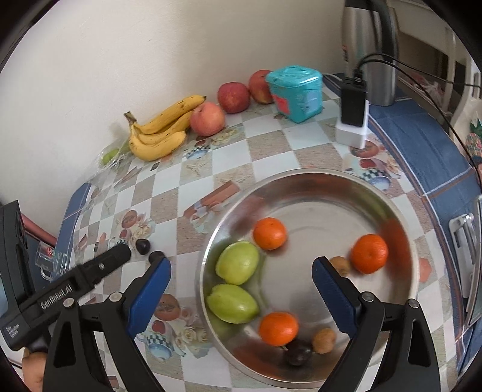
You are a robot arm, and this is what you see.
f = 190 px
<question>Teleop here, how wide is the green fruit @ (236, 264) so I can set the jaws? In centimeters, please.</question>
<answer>Probably around 3.9 centimeters.</answer>
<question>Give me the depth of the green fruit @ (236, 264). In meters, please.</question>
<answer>I'd say 0.179 meters.</answer>
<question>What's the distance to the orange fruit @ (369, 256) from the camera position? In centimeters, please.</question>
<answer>Somewhere near 13.7 centimeters.</answer>
